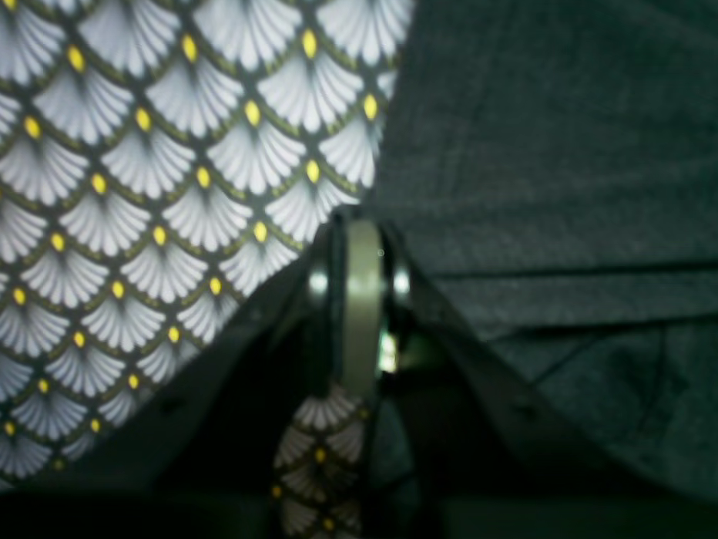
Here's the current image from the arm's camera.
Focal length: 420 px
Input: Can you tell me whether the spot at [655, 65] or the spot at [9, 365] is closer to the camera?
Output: The spot at [655, 65].
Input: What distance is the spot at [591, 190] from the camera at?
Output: 14.7 cm.
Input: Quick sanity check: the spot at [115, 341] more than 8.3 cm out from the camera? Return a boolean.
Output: True
